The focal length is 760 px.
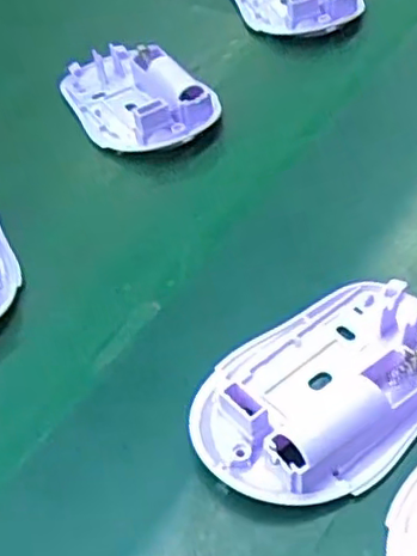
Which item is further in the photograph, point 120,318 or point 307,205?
point 307,205

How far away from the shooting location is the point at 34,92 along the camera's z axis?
2.379 ft

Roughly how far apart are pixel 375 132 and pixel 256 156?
0.055 m

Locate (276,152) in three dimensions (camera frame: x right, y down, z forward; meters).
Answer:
(0.030, -0.055, 0.348)

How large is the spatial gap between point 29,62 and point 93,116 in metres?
0.348

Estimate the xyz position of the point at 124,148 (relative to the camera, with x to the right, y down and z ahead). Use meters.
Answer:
(-0.038, -0.058, 0.358)

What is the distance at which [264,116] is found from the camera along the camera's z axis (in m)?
0.361

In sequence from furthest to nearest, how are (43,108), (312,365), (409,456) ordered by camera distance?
1. (43,108)
2. (312,365)
3. (409,456)

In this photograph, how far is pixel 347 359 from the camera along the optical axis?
9.89 inches

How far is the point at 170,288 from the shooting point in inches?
11.72

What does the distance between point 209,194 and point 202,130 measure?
0.111 ft

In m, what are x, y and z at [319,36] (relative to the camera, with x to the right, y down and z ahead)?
(0.056, -0.120, 0.402)

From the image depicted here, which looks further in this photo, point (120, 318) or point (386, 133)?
point (386, 133)

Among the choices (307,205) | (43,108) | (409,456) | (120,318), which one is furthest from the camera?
(43,108)

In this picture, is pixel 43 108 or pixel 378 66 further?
pixel 43 108

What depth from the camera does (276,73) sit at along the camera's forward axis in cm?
38.7

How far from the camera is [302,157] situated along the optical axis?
34.5 centimetres

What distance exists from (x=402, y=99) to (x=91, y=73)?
152 millimetres

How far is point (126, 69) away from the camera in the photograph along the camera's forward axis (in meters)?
0.401

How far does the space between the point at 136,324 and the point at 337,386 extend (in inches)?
3.23

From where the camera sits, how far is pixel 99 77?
0.394 metres

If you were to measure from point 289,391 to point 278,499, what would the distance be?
4.1cm

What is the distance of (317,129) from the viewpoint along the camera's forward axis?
0.355 metres
